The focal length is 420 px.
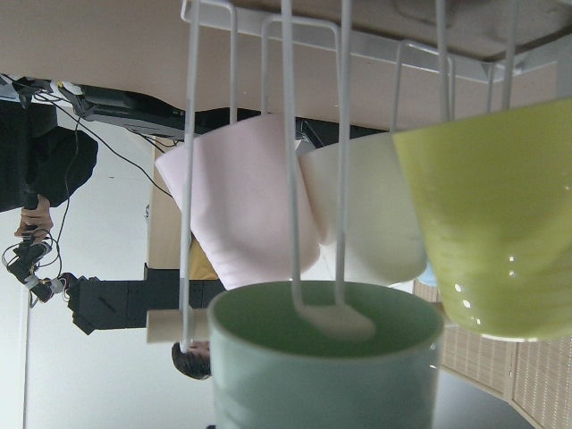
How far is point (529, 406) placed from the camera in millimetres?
1253

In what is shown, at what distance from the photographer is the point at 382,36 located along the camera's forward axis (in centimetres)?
27.4

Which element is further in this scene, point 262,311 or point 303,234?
point 303,234

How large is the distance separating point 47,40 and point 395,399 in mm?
347

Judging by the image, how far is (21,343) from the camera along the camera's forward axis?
218.7 centimetres

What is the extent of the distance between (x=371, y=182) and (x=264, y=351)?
129 mm

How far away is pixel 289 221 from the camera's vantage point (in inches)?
7.95

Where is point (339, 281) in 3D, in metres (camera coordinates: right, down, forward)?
(0.022, 0.027, 0.172)

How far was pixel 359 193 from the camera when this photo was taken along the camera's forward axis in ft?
0.71

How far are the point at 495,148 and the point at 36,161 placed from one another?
140.2 centimetres

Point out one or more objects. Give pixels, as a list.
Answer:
- white wire prong (332, 315)

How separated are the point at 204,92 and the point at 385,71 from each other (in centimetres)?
18.8

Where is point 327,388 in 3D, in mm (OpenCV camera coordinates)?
(10, 43, 105)

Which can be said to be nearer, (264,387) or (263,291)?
(264,387)

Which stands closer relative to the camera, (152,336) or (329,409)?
(329,409)

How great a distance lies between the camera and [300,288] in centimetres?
17.3

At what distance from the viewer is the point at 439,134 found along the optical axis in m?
0.14

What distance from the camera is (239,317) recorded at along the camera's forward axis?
15.9 cm
